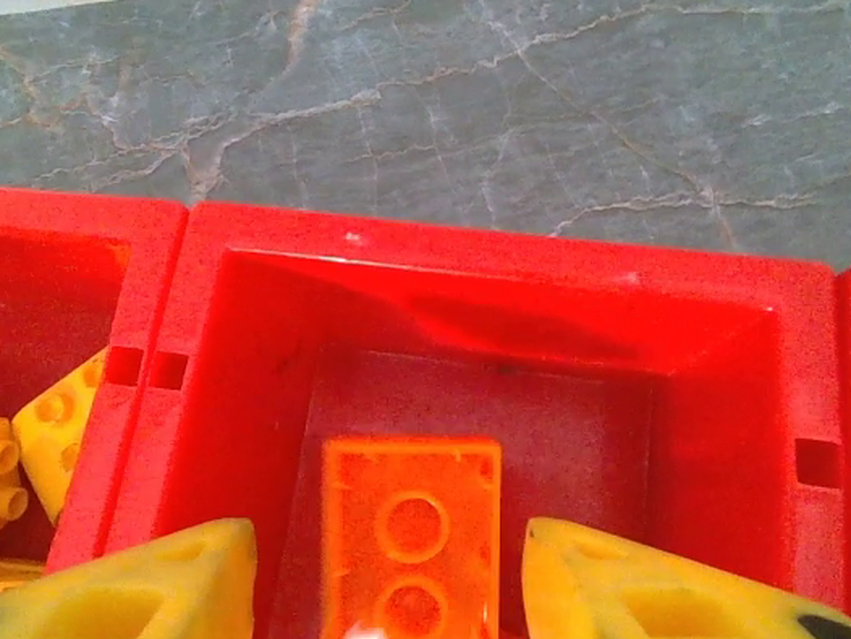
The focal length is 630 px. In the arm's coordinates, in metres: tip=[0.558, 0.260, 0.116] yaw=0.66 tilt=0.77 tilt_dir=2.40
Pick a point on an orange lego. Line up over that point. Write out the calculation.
Orange lego: pixel (410, 503)
Where the gripper would land: (410, 543)
Offset right in the picture ≈ 0.001 m
Offset up in the picture ≈ 0.007 m
Picture right, in the arm's axes = (cos(yaw), sin(yaw)) = (cos(0.66), sin(0.66)) = (0.790, 0.613)
Picture up, in the arm's axes = (-sin(yaw), cos(yaw)) = (-0.613, 0.790)
Move = offset right × picture right + offset up × picture up = 0.001 × (0.790, 0.613) + 0.007 × (-0.613, 0.790) = (-0.004, 0.006) m
Goal = tip + move = (0.558, 0.260) + (-0.004, 0.006) = (0.554, 0.266) m
Length of the move = √((-0.004)² + 0.006²) = 0.007 m
Lined up to begin with (within 0.02 m)? 0.007 < 0.02, so yes
